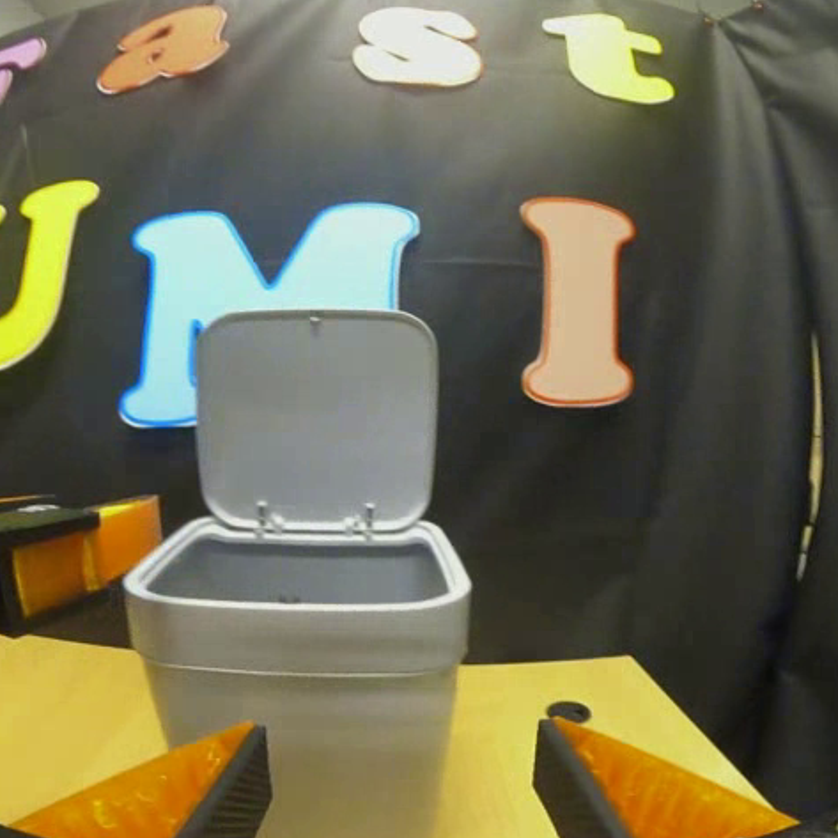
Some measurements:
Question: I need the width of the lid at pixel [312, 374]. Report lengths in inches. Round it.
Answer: I'd say 7 inches.

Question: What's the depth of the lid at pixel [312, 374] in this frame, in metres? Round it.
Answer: The depth is 0.42 metres.

